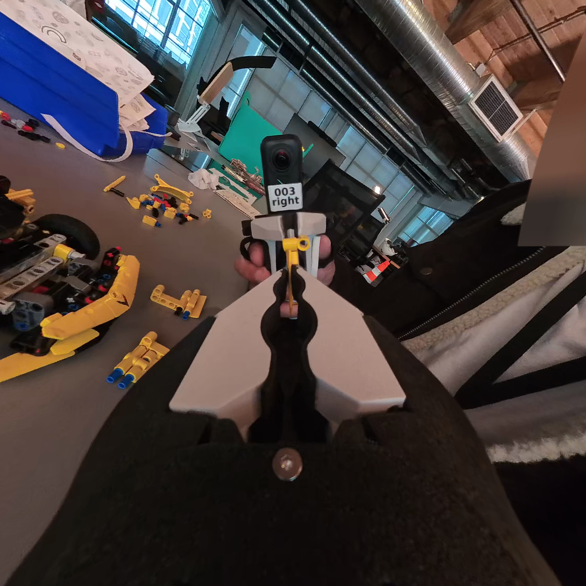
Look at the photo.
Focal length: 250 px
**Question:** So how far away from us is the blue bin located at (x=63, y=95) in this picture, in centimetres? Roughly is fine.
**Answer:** 36 cm

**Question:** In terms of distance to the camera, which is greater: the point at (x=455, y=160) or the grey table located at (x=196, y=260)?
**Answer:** the point at (x=455, y=160)

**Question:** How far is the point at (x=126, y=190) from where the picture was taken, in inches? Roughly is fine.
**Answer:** 14 in

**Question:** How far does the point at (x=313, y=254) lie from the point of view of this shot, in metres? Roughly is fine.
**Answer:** 0.20 m

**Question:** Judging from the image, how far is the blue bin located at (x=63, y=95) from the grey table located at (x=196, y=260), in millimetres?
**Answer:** 314 mm

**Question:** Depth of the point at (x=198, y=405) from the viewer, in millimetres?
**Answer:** 64 mm

